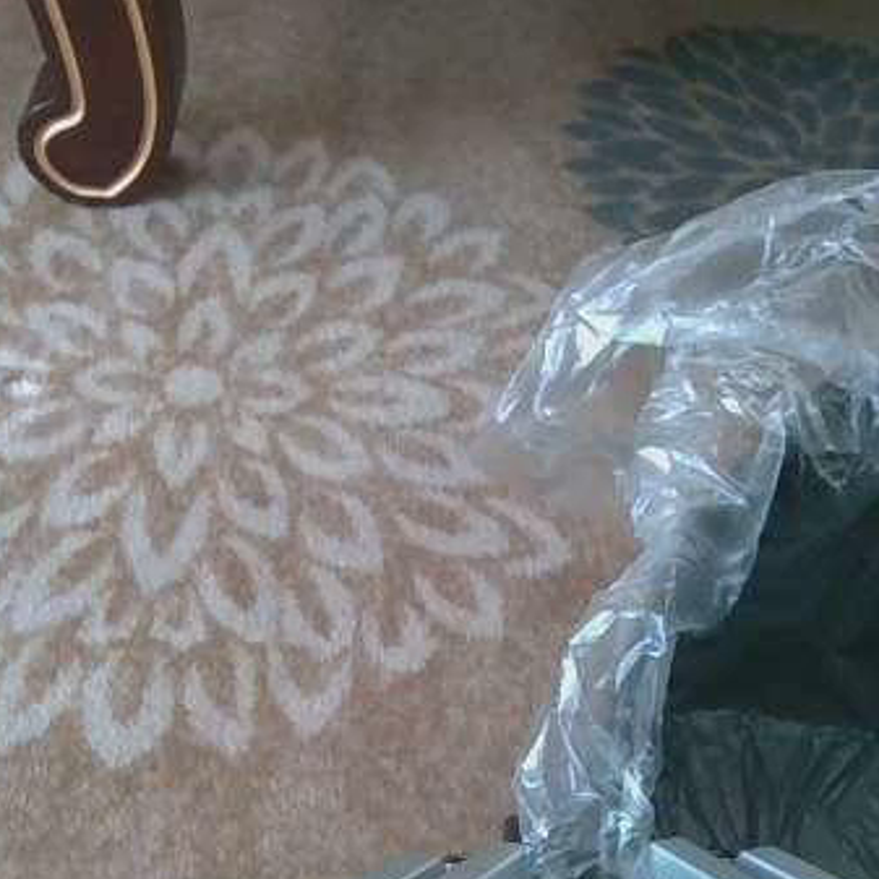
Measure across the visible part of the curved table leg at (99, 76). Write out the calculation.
Actual size ≈ 8.3 cm
Edges: (37, 79), (183, 73)
Apparent size = sqrt((183 - 37)^2 + (79 - 73)^2) = 146 px
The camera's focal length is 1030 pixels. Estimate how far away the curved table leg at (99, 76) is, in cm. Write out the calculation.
Depth = focal length * actual size / apparent size = 1030 * 8.3 / 146 = 58.6 cm
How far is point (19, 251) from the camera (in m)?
0.598
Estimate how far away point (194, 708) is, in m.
0.473
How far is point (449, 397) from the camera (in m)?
0.588
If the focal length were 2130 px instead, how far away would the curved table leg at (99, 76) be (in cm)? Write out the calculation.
Depth = focal length * actual size / apparent size = 2130 * 8.3 / 146 = 121.1 cm
